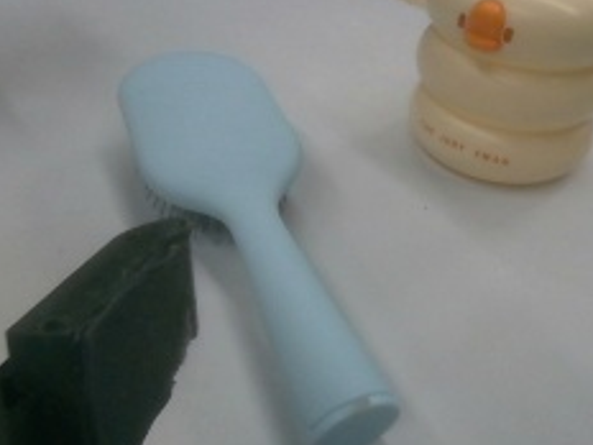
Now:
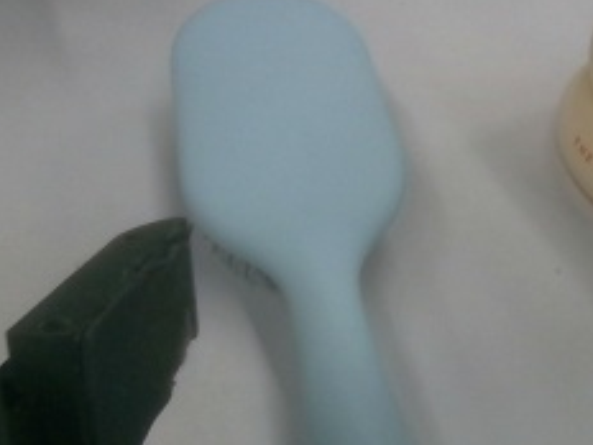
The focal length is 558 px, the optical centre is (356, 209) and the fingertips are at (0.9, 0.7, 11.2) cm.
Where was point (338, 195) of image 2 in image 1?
[256, 159]
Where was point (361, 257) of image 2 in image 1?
[278, 195]
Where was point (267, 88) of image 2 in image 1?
[195, 103]
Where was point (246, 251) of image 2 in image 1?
[196, 201]
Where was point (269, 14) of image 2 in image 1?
[189, 62]
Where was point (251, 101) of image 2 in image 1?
[185, 111]
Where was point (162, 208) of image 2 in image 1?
[129, 217]
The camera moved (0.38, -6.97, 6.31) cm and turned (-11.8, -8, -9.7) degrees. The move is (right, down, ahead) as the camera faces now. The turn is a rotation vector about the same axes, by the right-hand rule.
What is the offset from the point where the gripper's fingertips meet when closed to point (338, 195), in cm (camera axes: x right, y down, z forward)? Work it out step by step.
Same point in image 1: (256, 159)
Lens distortion: small
With the camera's turn undone = (256, 159) rotated by (11.8, 8, 9.7) degrees = (352, 31)
Shift in y = 31 - 195 = -164 px
Pixels from centre = 31 - 209 = -178 px
Depth = (focal length × move down - pixels from centre × move ahead) / shift = (558 × (-6.97) - (-178) × 6.31) / (-164) = (-3889.26 - (-1123.18)) / (-164) = -2766.08 / (-164) = 16.9 cm
Right of the camera = (x - centre x) × depth / focal length = (338 - 356) × 16.9 / 558 = -0.5 cm
Down from the camera = (y - centre y) × depth / focal length = (195 - 209) × 16.9 / 558 = -0.4 cm
Offset = (right, down, depth) - fingertips = (-0.5, -0.4, 16.9) - (0.9, 0.7, 11.2) = (-1.4, -1.1, 5.7) cm
Between the fingers? no
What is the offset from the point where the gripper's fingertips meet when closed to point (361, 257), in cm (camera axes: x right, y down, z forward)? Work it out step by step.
Same point in image 1: (278, 195)
Lens distortion: small
With the camera's turn undone = (278, 195) rotated by (11.8, 8, 9.7) degrees = (369, 72)
Shift in y = 72 - 257 = -185 px
Pixels from centre = 72 - 209 = -137 px
Depth = (focal length × move down - pixels from centre × move ahead) / shift = (558 × (-6.97) - (-137) × 6.31) / (-185) = (-3889.26 - (-864.47)) / (-185) = -3024.79 / (-185) = 16.4 cm
Right of the camera = (x - centre x) × depth / focal length = (361 - 356) × 16.4 / 558 = 0.1 cm
Down from the camera = (y - centre y) × depth / focal length = (257 - 209) × 16.4 / 558 = 1.4 cm
Offset = (right, down, depth) - fingertips = (0.1, 1.4, 16.4) - (0.9, 0.7, 11.2) = (-0.8, 0.7, 5.2) cm
Between the fingers? no
